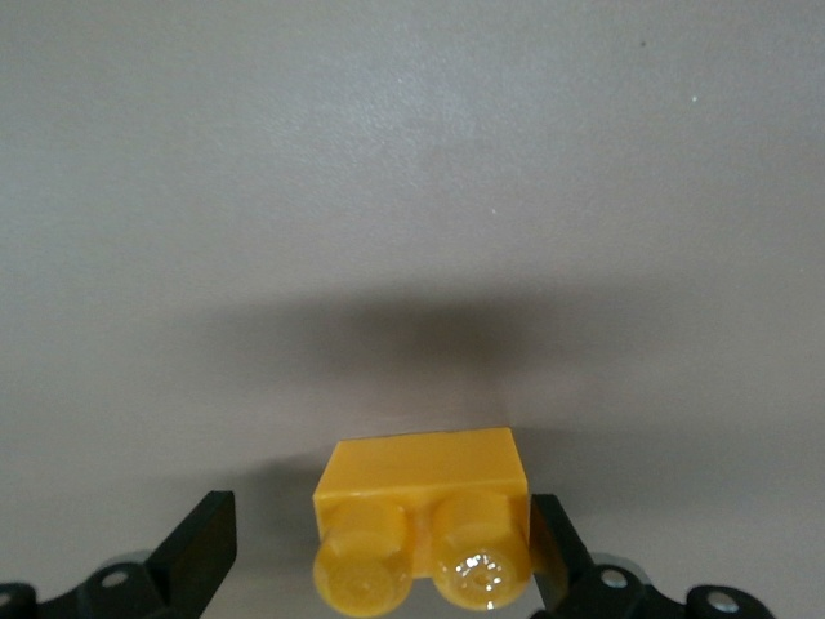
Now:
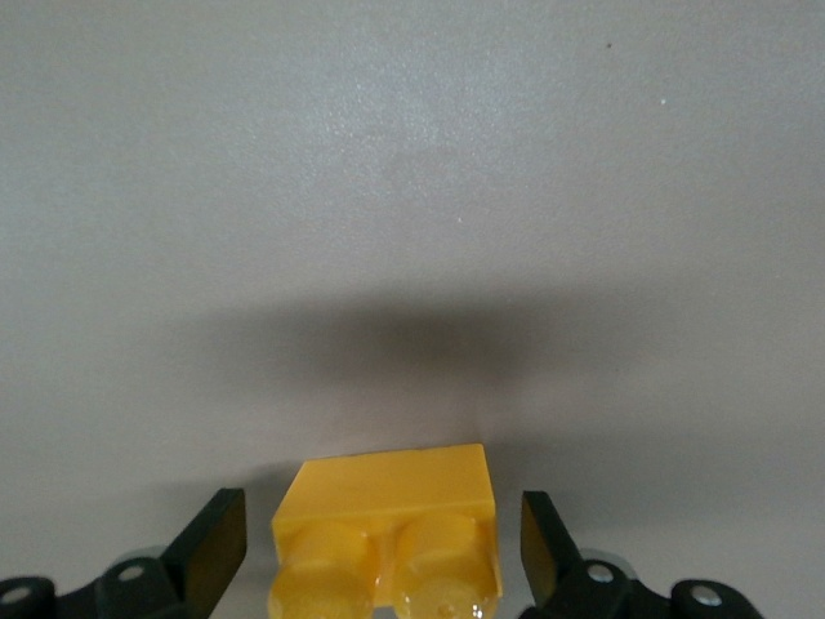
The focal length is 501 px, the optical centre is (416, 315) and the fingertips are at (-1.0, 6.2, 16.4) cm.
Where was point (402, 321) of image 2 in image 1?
[439, 308]
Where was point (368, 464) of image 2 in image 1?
[401, 444]
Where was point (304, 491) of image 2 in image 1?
[342, 469]
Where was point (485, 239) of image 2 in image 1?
[518, 230]
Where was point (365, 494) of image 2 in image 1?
[401, 472]
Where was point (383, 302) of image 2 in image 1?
[419, 289]
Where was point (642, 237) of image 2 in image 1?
[670, 231]
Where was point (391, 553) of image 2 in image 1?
[428, 526]
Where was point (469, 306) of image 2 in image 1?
[502, 294]
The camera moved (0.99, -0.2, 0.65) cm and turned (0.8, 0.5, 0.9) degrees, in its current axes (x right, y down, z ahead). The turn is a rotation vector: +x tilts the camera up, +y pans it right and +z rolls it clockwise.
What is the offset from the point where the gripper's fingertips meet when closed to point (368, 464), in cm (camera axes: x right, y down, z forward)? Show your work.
Same point in image 1: (401, 444)
Lens distortion: small
Corrected for the turn = (401, 444) rotated by (-0.8, -0.5, -0.9) degrees = (399, 452)
Disparity in x = 399 − 368 = 31 px
Pixels from centre = 399 − 416 = -17 px
Depth = (focal length × move right − pixels from centre × move ahead) / disparity = (501 × 0.99 − (-17) × 0.65) / 31 = (495.99 − (-11.05)) / 31 = 507.04 / 31 = 16.4 cm
Right of the camera = (x − centre x) × depth / focal length = (368 − 416) × 16.4 / 501 = -1.6 cm
Down from the camera = (y − centre y) × depth / focal length = (464 − 315) × 16.4 / 501 = 4.9 cm
Offset = (right, down, depth) − fingertips = (-1.6, 4.9, 16.4) − (-1.0, 6.2, 16.4) = (-0.6, -1.3, 0.0) cm
Is that point where the fingertips would close? maybe
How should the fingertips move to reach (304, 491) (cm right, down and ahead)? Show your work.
Same point in image 1: (342, 469)
Lens distortion: small
Corrected for the turn = (342, 469) rotated by (-0.8, -0.5, -0.9) degrees = (340, 478)
Disparity in x = 340 − 304 = 36 px
Pixels from centre = 340 − 416 = -76 px
Depth = (focal length × move right − pixels from centre × move ahead) / disparity = (501 × 0.99 − (-76) × 0.65) / 36 = (495.99 − (-49.4)) / 36 = 545.39 / 36 = 15.1 cm
Right of the camera = (x − centre x) × depth / focal length = (304 − 416) × 15.1 / 501 = -3.4 cm
Down from the camera = (y − centre y) × depth / focal length = (491 − 315) × 15.1 / 501 = 5.3 cm
Offset = (right, down, depth) − fingertips = (-3.4, 5.3, 15.1) − (-1.0, 6.2, 16.4) = (-2.4, -0.9, -1.3) cm
Is that point where the fingertips would close? maybe
